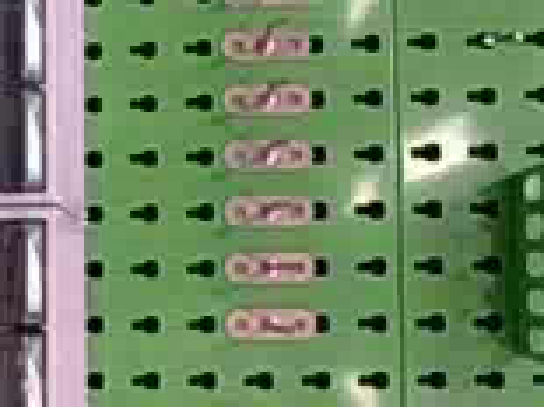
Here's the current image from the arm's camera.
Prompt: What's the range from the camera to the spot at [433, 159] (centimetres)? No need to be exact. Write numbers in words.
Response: seventy-two centimetres

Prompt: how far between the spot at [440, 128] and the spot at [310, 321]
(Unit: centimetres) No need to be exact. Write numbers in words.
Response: twenty centimetres

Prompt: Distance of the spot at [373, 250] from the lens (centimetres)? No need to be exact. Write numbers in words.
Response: sixty-nine centimetres

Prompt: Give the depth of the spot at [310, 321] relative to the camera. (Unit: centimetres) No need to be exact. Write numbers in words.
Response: sixty-eight centimetres

